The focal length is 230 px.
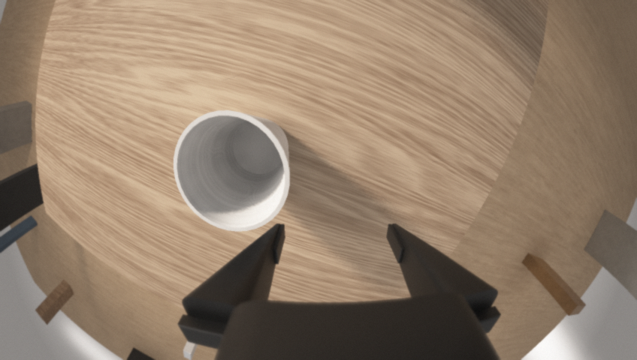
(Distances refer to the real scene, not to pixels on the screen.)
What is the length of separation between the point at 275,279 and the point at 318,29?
0.280m

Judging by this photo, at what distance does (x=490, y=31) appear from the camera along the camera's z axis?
0.165 meters

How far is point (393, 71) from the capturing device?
189mm

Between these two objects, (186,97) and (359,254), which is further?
(359,254)

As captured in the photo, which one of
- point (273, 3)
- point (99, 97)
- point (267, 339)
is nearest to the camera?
point (267, 339)

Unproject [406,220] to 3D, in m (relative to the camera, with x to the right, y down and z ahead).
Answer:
(0.096, 0.044, 0.240)

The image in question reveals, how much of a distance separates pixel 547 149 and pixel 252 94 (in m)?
1.503

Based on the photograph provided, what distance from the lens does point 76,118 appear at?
0.198 metres

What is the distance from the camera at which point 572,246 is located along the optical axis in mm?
1117

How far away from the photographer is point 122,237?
0.858ft

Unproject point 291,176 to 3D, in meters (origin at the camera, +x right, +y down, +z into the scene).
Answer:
(-0.026, -0.003, 0.225)

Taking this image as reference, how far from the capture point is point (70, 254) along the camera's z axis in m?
1.220

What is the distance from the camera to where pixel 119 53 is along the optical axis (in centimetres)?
17.4

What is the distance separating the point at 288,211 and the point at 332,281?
0.366 feet

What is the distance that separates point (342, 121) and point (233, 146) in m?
0.105

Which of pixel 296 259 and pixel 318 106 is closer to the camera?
pixel 318 106

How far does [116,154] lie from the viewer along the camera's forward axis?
21.7 centimetres
